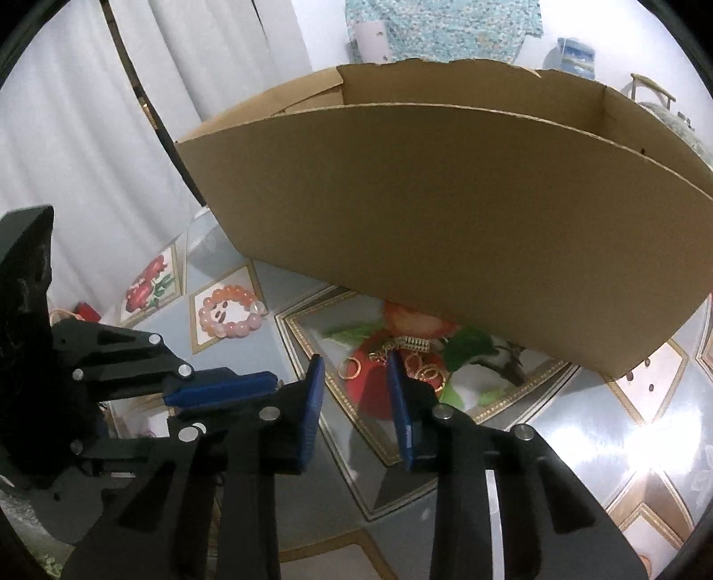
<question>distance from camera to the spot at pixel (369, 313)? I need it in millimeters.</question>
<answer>160 millimeters</answer>
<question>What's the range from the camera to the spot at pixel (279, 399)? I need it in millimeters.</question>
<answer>89 millimeters</answer>
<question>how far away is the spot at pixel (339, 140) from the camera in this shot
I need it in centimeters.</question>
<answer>8.1 centimeters</answer>
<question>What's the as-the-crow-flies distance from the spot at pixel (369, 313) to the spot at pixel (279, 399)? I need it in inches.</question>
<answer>3.3 inches</answer>
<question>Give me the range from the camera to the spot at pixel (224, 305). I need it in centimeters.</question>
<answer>19.1 centimeters</answer>
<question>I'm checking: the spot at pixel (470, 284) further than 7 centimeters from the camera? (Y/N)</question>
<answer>Y</answer>
